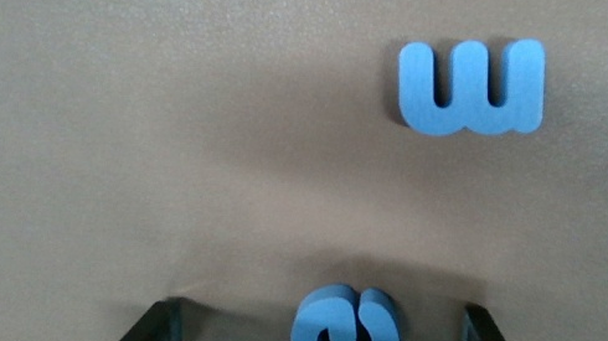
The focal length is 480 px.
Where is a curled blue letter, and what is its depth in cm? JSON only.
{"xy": [344, 334], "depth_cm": 13.8}
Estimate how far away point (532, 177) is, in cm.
13.5
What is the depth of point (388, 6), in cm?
12.8
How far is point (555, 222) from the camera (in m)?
0.14
